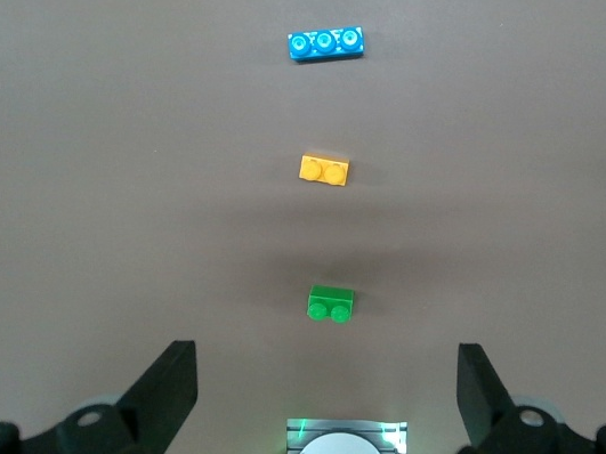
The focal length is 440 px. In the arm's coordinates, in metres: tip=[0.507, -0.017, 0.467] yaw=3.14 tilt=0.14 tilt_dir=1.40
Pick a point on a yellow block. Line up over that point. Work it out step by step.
Yellow block: at (324, 169)
Going straight down, the gripper lands at: (357, 153)
Offset right in the picture ≈ -0.044 m
Offset up in the picture ≈ -0.015 m
Picture right, in the arm's axes = (cos(yaw), sin(yaw)) = (cos(3.14), sin(3.14)) = (-1.000, 0.002)
Picture up, in the arm's axes = (-sin(yaw), cos(yaw)) = (-0.002, -1.000)
Move = offset right · picture right + offset up · picture up = -0.044 · (-1.000, 0.002) + (-0.015) · (-0.002, -1.000) = (0.044, 0.015) m
Target = tip + move = (0.507, -0.017) + (0.044, 0.015) = (0.551, -0.002) m
Distance to move = √(0.044² + 0.015²) = 0.046 m
Already lined up (within 0.02 m)? 0.046 ≥ 0.02, so no
